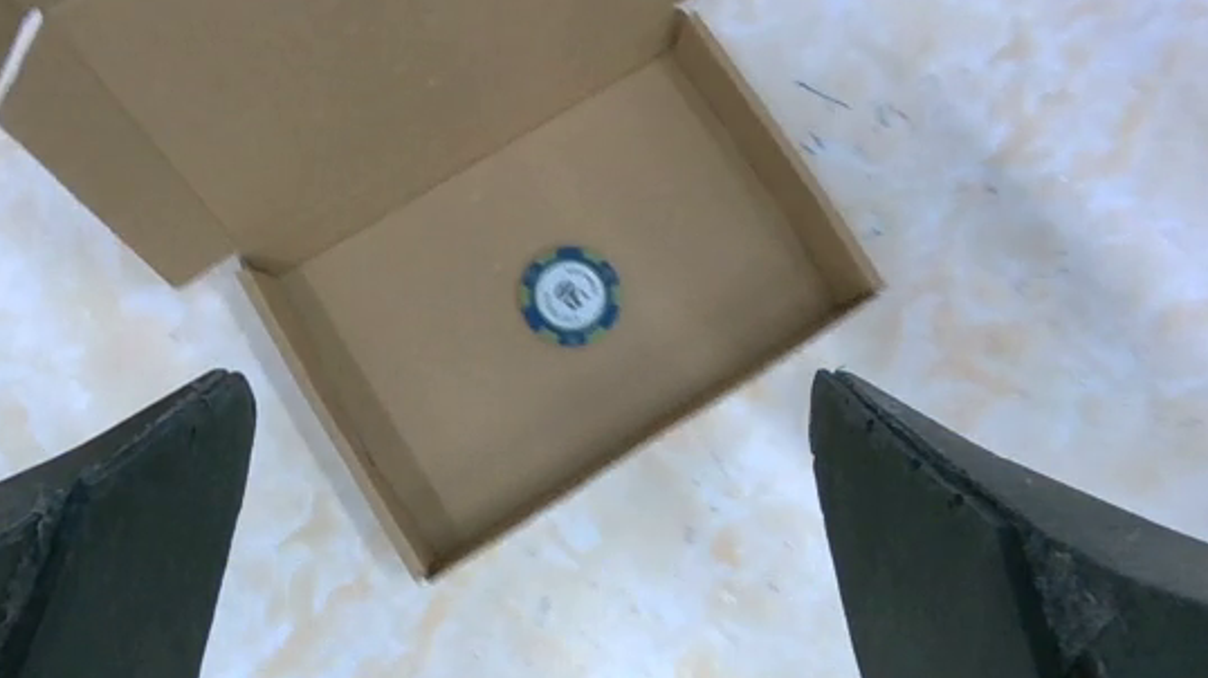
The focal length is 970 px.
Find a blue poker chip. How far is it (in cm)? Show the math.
Pixel: (569, 283)
Edges: (569, 245), (569, 346)
Apparent span = 346 − 245 = 101 px
Physical span ≈ 4.0 cm
Distance from the camera = focal length × physical span ÷ apparent span = 970 × 4.0 ÷ 101 = 38.4 cm
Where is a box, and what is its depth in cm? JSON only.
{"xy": [362, 79], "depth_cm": 32.2}
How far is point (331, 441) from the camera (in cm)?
37.4
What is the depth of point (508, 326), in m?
0.383
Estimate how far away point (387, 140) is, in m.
0.354
